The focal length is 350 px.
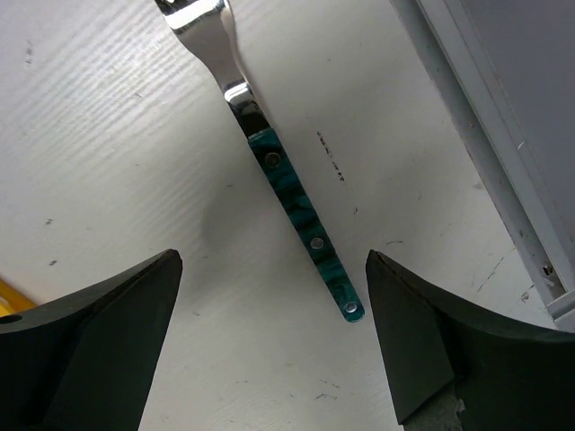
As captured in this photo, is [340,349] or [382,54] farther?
[340,349]

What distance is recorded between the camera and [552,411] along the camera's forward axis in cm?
5.2

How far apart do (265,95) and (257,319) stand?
0.387 ft

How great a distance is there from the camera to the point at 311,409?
0.23 meters

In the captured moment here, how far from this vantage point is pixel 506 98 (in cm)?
16.2

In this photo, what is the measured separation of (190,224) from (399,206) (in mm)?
102

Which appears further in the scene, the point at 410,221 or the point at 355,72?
the point at 410,221

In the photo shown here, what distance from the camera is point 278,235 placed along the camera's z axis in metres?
0.17

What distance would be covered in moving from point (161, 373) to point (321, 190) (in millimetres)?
143

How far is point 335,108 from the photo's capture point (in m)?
0.15

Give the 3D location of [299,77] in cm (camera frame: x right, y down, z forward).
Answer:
(0.5, -5.9, 14.5)

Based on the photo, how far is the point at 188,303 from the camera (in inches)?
7.35

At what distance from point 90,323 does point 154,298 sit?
1.58 inches

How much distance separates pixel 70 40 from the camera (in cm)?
13.1

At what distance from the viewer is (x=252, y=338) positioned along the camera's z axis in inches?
7.92

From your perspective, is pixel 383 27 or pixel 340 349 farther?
pixel 340 349

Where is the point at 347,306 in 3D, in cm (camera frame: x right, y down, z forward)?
(3.2, 4.6, 18.9)

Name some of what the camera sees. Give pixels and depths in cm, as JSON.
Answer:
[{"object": "green riveted handle", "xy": [300, 215], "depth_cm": 16.2}]
